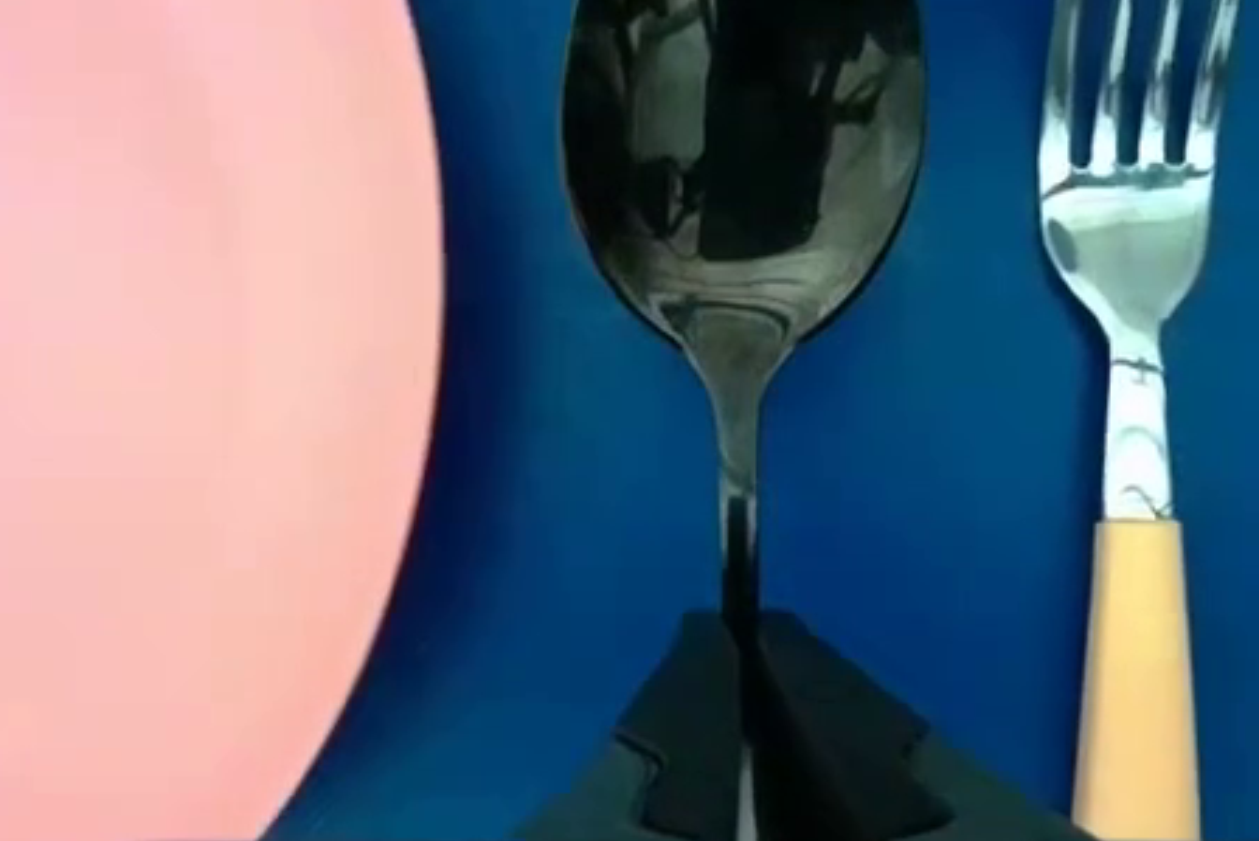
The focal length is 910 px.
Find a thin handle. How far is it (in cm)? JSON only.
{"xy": [1139, 718], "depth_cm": 13.3}
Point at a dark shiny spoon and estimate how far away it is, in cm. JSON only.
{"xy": [746, 111], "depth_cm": 10.2}
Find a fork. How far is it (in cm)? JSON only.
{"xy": [1125, 206], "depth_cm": 13.4}
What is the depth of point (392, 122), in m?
0.129
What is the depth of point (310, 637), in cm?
13.6
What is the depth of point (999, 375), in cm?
14.1
